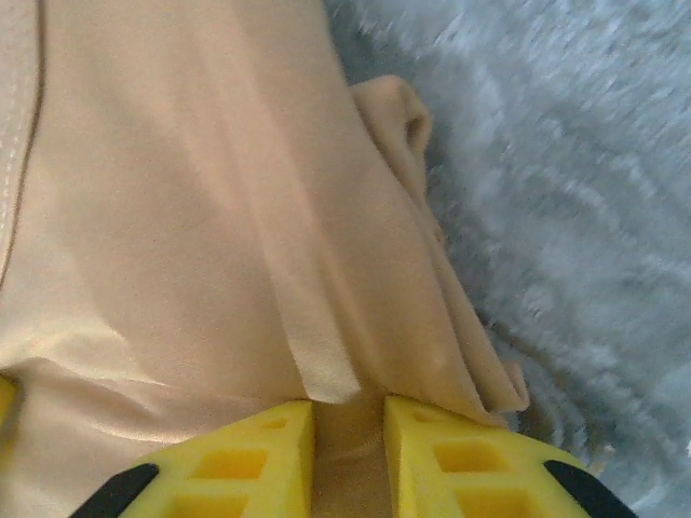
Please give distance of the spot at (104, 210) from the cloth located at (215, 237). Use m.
It's about 0.037 metres.
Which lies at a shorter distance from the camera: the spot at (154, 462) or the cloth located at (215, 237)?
The spot at (154, 462) sits closer.
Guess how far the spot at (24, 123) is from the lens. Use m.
Roughly 0.119 metres.
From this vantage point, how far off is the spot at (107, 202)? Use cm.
11.4 centimetres from the camera.
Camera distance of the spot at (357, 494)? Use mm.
Depth: 98 millimetres.
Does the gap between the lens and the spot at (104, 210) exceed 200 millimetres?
nope
